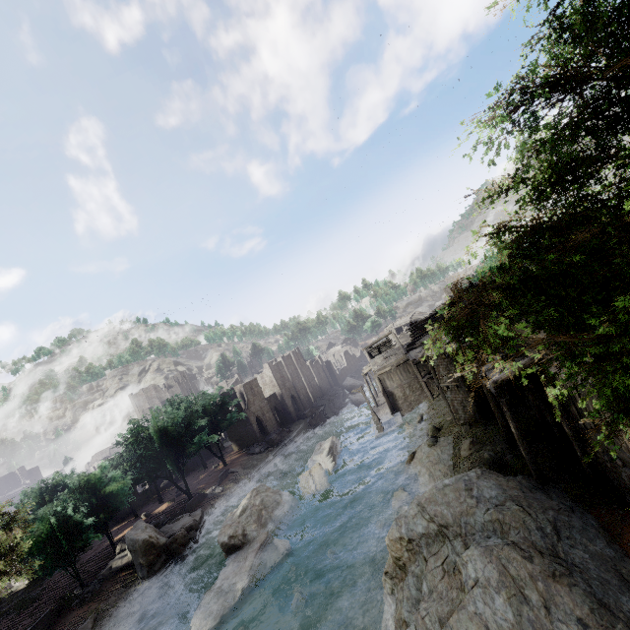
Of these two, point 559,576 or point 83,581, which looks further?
point 83,581

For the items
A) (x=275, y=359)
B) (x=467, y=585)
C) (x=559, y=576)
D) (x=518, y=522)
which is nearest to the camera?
(x=559, y=576)

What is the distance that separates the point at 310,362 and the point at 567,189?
6996 centimetres

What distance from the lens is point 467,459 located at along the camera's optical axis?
2030 centimetres

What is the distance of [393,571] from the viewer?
45.9 feet

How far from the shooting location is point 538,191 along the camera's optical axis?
6434mm

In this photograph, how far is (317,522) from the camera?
82.9 feet

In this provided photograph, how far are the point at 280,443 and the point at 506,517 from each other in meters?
44.1

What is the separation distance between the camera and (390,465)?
28.3 meters

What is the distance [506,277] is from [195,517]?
3887 centimetres

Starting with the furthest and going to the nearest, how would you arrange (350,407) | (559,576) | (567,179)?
(350,407)
(559,576)
(567,179)

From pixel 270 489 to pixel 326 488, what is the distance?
5444 millimetres

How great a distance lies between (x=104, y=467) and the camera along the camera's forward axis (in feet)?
103

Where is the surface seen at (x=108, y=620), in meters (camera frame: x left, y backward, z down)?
(14.41, -22.02, 21.36)

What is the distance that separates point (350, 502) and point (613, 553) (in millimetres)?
19003

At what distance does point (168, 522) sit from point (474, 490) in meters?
32.2

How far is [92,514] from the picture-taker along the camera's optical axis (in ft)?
95.8

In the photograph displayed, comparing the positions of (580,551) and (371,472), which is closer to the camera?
(580,551)

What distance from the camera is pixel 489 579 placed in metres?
9.64

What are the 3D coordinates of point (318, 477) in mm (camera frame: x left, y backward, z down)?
(-348, -31859, 16477)

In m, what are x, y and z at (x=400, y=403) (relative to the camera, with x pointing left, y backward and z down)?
(-11.08, -41.00, 11.47)

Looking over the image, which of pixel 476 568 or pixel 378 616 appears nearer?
pixel 476 568

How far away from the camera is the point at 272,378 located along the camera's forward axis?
6241 centimetres
